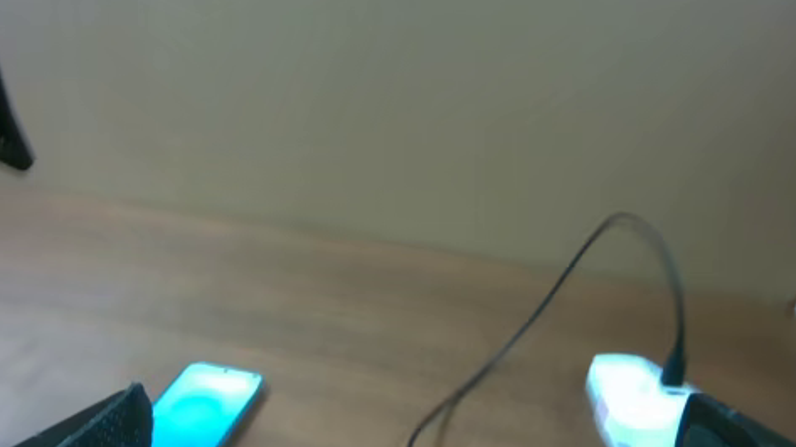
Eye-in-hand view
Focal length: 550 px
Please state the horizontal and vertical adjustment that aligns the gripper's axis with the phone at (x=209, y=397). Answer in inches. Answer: Left: 6.3 inches and down: 8.9 inches
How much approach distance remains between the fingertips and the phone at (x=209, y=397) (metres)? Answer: 0.249 metres
